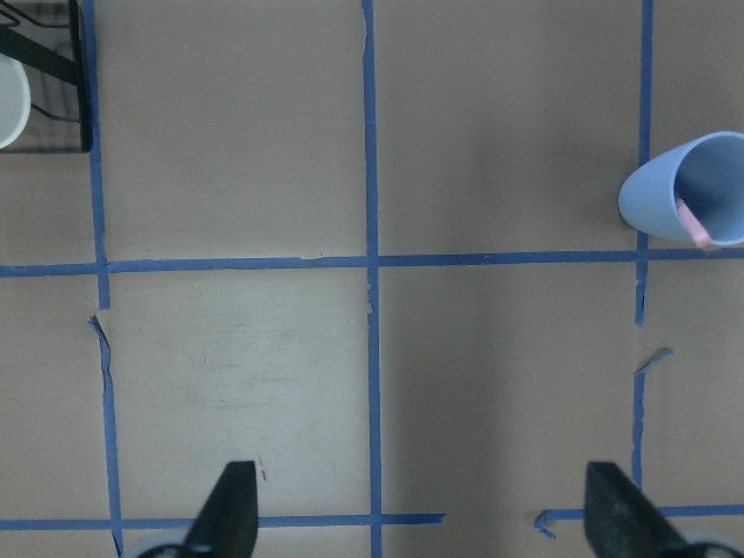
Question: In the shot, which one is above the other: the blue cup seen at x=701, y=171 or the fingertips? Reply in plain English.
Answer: The blue cup seen at x=701, y=171 appears above the fingertips in the shot.

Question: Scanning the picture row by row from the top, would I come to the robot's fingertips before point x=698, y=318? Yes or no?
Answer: No.

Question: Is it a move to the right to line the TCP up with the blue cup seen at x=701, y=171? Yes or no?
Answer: Yes

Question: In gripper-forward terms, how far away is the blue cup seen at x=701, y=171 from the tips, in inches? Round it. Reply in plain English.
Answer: The along-axis distance from the fingertips to the blue cup seen at x=701, y=171 works out to 12 inches.

